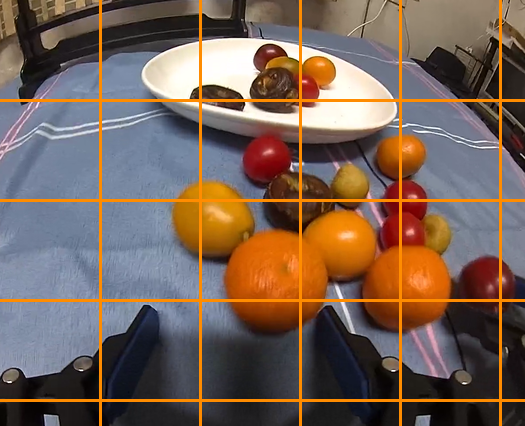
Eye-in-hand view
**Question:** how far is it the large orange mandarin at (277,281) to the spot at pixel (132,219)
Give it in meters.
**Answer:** Going straight from the large orange mandarin at (277,281) to the spot at pixel (132,219) covers 0.095 m.

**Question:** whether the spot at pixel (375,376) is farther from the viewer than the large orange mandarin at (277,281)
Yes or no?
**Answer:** no

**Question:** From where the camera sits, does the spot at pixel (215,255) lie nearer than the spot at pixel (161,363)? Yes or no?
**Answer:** no

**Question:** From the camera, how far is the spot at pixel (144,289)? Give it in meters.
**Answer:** The camera is separated from the spot at pixel (144,289) by 0.118 m.

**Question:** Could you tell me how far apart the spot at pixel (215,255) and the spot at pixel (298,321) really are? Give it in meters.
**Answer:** The spot at pixel (298,321) lies at a distance from the spot at pixel (215,255) of about 0.050 m.

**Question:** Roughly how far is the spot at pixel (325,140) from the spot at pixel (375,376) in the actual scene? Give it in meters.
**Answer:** The real-world distance between the spot at pixel (325,140) and the spot at pixel (375,376) is approximately 0.159 m.

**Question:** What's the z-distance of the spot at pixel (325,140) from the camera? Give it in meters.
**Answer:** From where the picture was taken, the spot at pixel (325,140) is about 0.188 m away.

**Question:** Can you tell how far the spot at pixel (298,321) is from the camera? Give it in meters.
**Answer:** The camera is separated from the spot at pixel (298,321) by 0.100 m.

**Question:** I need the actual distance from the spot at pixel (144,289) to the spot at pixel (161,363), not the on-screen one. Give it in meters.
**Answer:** The spot at pixel (144,289) and the spot at pixel (161,363) sit about 0.038 m from each other.

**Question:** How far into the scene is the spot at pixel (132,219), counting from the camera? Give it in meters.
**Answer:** From the viewpoint of this photo, the spot at pixel (132,219) is 0.143 m away.

